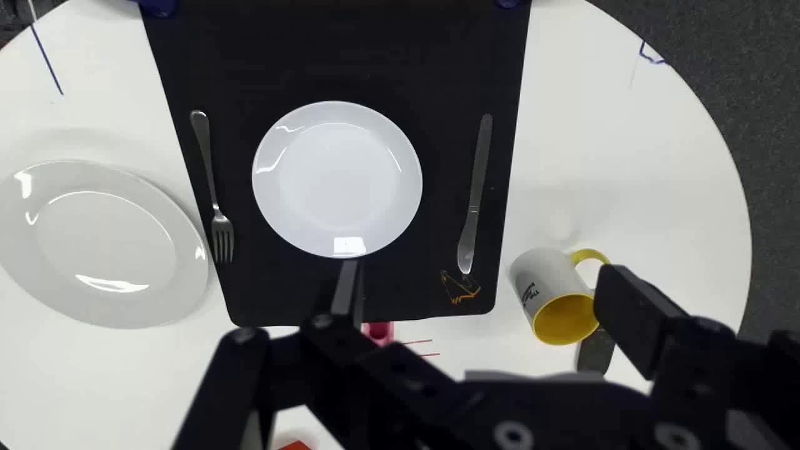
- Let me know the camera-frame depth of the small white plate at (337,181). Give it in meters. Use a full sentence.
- From the viewpoint of this photo, the small white plate at (337,181) is 0.491 m away.
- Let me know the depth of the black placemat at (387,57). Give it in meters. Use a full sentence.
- From the viewpoint of this photo, the black placemat at (387,57) is 0.431 m away.
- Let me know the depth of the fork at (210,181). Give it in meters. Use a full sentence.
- From the viewpoint of this photo, the fork at (210,181) is 0.482 m away.
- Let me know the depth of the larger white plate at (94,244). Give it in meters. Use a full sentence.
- From the viewpoint of this photo, the larger white plate at (94,244) is 0.517 m away.
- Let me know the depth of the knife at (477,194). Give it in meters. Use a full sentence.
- From the viewpoint of this photo, the knife at (477,194) is 0.513 m away.
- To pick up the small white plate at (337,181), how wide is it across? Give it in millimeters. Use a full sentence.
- Measured across, the small white plate at (337,181) comes to 190 mm.
